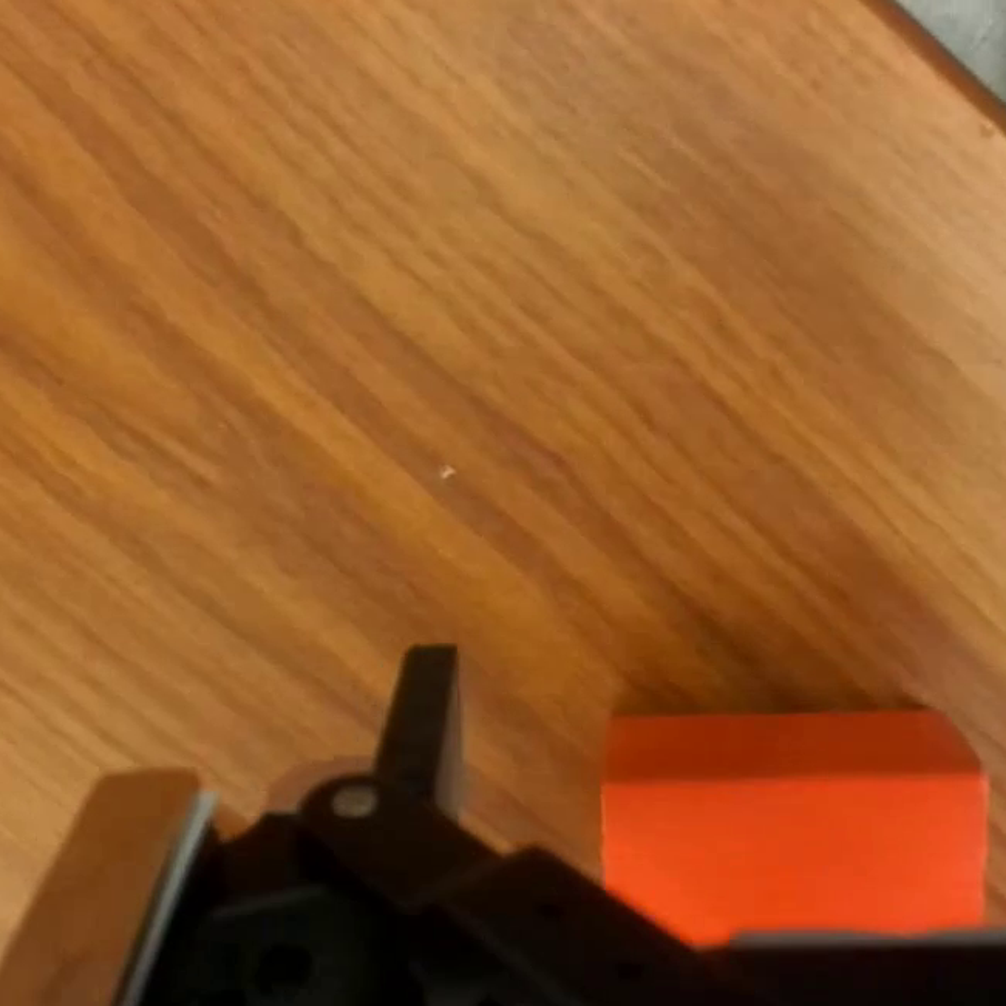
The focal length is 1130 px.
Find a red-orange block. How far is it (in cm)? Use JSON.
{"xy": [790, 821], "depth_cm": 18.1}
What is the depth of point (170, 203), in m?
0.195
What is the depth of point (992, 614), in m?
0.203
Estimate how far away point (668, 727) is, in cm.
20.3
